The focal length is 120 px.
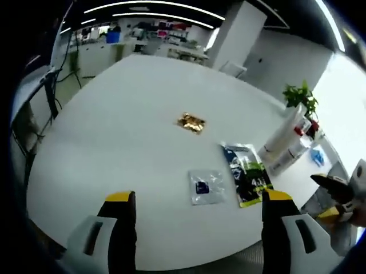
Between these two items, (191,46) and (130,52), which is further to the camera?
(191,46)

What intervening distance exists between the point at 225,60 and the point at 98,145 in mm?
2802

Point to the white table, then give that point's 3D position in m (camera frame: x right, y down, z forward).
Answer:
[115, 130], at (-0.165, -0.020, 0.210)

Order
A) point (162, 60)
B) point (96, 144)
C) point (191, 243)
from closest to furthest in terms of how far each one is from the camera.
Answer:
point (191, 243)
point (96, 144)
point (162, 60)

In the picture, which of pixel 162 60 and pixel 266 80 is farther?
pixel 266 80

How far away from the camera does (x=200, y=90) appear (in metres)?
0.478

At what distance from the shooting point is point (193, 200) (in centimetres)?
17.4

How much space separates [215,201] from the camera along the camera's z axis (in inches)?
7.26

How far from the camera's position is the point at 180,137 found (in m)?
0.258

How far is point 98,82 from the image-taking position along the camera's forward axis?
12.07 inches

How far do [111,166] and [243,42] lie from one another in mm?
2977

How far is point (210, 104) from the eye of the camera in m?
0.415

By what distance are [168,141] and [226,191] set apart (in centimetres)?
15.0

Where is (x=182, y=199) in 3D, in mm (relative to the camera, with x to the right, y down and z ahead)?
(-20, 90, 171)

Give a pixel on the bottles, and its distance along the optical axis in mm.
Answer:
(289, 143), 252 mm

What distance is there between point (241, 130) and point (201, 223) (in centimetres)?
30.1

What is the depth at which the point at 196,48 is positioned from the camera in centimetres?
342.9

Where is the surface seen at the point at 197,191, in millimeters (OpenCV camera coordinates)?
(3, 83, 189)

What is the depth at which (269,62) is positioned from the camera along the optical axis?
2003 mm
